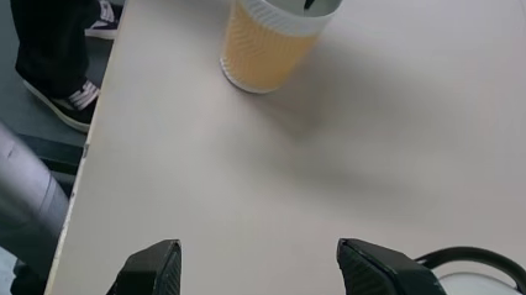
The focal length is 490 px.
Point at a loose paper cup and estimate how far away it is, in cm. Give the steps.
Location: (277, 19)
Endpoints: (231, 10), (324, 28)
Apparent size = √((324 - 231)² + (28 - 10)²) = 95 px
Actual size ≈ 6.1 cm
Depth = focal length × actual size / apparent size = 490 × 6.1 / 95 = 31.5 cm
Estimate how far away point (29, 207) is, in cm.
47.9
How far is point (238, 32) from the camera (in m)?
0.322
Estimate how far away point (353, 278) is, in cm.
9.3
